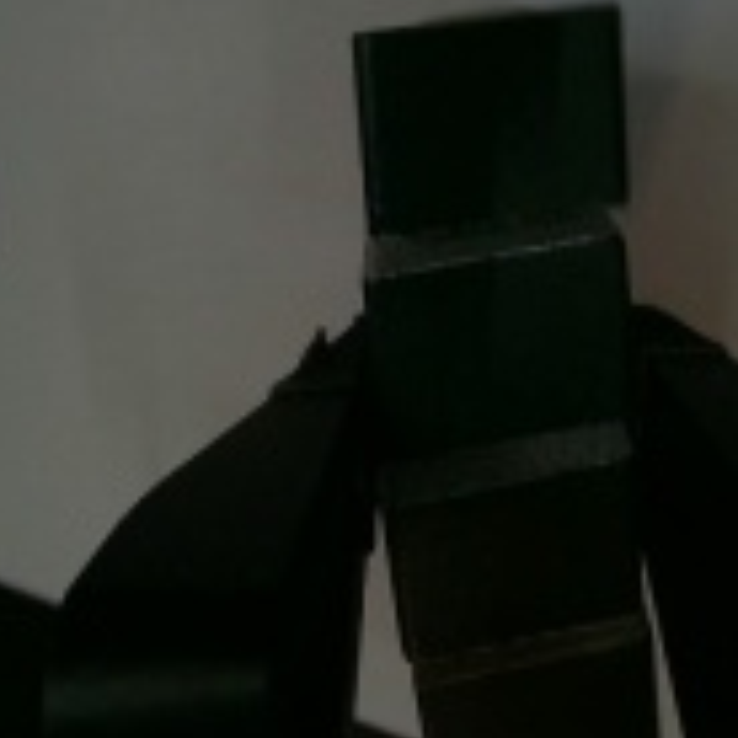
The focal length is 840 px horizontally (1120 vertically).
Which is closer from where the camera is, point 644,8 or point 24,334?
point 644,8

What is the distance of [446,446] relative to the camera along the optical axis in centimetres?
11.6

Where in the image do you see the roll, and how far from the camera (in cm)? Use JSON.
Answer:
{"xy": [505, 371], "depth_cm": 11.3}

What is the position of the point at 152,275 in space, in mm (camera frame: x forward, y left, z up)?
(262, 66, 22)

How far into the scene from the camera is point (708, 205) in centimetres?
19.0

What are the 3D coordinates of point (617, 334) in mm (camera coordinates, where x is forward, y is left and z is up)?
(110, -33, 3)

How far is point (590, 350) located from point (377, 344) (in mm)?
29

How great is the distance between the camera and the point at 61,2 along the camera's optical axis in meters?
0.241

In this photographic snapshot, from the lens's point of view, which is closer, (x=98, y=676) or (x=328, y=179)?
(x=98, y=676)

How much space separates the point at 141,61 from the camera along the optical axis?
0.780 ft

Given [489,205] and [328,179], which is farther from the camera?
[328,179]

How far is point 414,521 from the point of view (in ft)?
0.376

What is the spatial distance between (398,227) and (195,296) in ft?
0.503

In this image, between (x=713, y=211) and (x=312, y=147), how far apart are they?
0.343ft

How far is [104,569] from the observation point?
8.2 cm

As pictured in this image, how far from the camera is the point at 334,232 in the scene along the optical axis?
0.760ft

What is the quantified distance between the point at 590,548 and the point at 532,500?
0.010 meters

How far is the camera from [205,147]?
0.785ft
